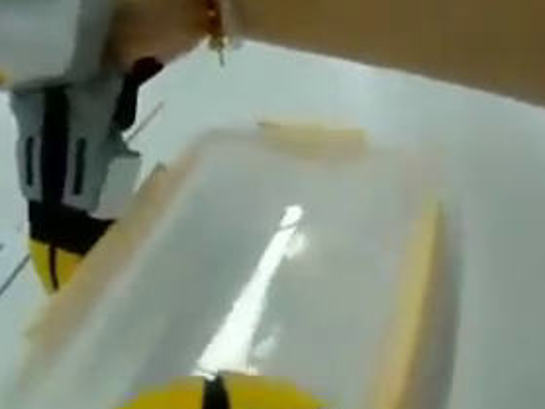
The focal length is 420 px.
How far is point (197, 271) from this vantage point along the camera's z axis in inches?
10.52

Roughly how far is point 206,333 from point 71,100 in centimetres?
14.9

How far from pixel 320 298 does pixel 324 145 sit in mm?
146

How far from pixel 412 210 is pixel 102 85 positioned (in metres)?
0.217

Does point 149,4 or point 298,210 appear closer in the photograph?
point 149,4

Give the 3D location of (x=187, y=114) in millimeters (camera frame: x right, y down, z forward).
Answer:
(-89, -96, 425)

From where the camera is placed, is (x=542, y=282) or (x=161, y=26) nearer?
(x=161, y=26)

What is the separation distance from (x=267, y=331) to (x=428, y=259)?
11.1 cm

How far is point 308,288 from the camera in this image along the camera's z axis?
246 mm

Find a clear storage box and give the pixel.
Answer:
[249,276]

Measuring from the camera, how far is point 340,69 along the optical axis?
1.476 feet

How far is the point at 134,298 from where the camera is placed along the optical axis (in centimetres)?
25.7

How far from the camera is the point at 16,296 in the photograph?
271mm

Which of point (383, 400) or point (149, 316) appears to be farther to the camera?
point (149, 316)

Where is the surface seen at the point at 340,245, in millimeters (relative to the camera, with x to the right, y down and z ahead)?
(45, 27, 268)

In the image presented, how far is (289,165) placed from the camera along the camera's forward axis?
0.337 meters

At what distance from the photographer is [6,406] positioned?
0.203 metres

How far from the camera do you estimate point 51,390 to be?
21.0 centimetres
